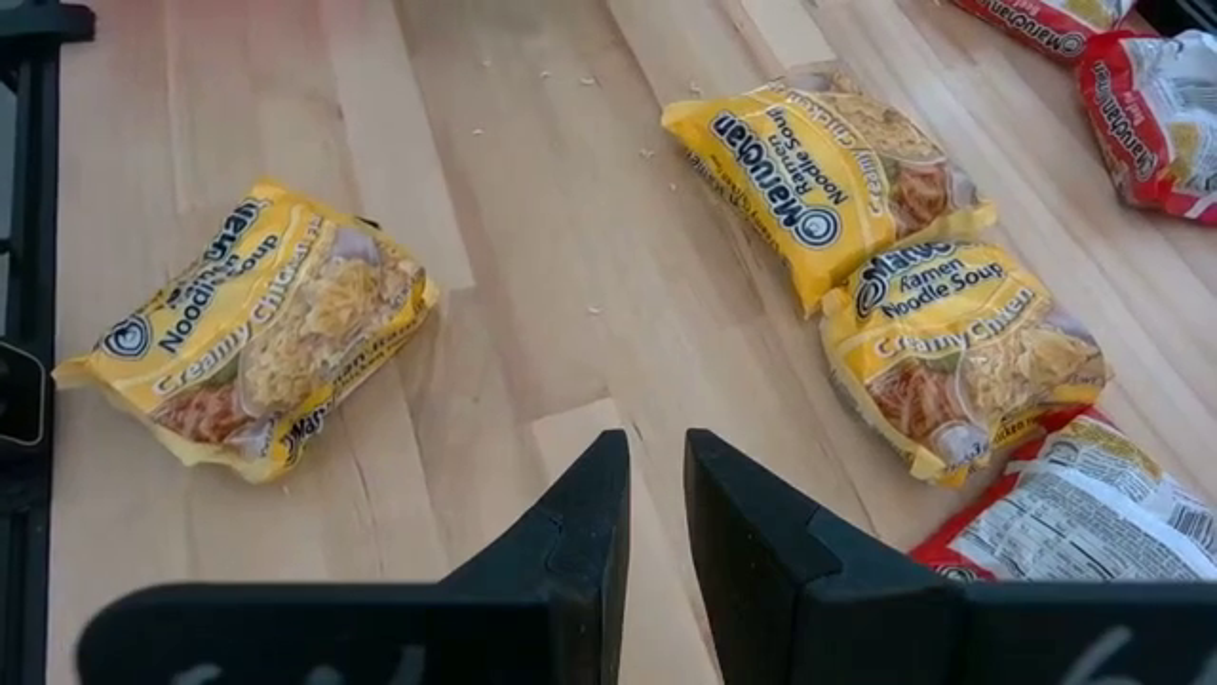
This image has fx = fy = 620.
Question: Laying a cloth over one half of the frame, left or right, which half leaves the yellow noodle packet at (255, 341) covered?
Answer: left

Question: Suppose the photo is turned upside down. Does the yellow noodle packet at (255, 341) end up nearer the bottom than the red-and-white packet at (1084, 516)?
Answer: yes

Question: Using top-left origin pixel coordinates, which of the red-and-white packet at (1084, 516) or the yellow noodle packet at (255, 341) has the maximum vertical coordinate?
Answer: the red-and-white packet

Question: If you faced the camera, which of your ears, right or left, would be nearer to the yellow noodle packet at (255, 341)?
Answer: right

